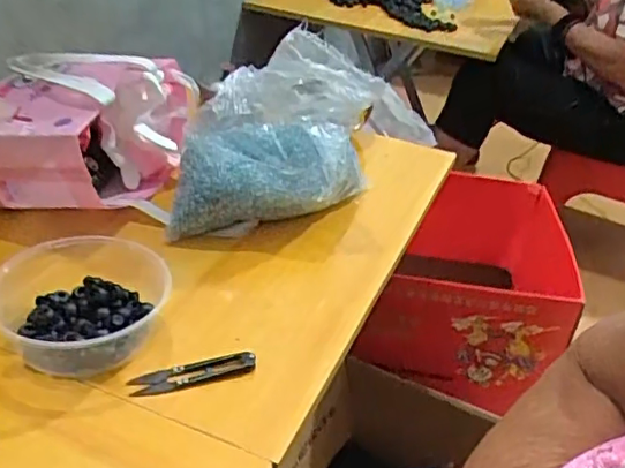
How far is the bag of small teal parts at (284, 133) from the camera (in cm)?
71.3
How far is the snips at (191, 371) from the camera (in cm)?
54.7
